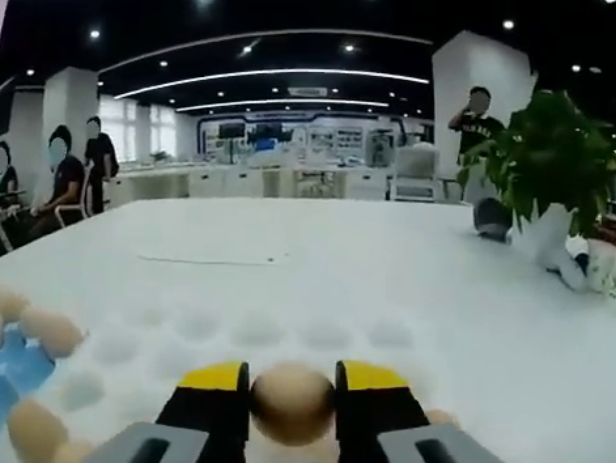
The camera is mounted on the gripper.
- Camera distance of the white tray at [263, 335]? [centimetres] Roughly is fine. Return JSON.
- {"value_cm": 26}
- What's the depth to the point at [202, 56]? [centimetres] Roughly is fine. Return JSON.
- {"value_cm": 387}
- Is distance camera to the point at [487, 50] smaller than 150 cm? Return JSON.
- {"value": false}
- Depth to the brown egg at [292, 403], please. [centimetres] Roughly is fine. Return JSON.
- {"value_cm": 9}
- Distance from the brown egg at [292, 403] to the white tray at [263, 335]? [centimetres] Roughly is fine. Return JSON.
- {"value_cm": 18}
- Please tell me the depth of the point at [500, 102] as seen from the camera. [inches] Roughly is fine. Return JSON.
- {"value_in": 95}
